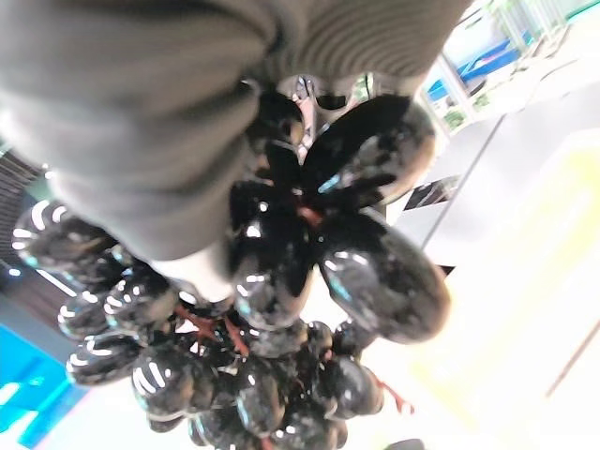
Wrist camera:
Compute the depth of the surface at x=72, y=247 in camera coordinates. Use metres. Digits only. 0.073
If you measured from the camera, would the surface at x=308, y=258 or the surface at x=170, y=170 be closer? surface at x=170, y=170
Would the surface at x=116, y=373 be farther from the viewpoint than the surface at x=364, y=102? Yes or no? Yes
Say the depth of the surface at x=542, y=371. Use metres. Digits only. 0.325
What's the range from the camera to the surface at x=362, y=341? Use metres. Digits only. 0.138
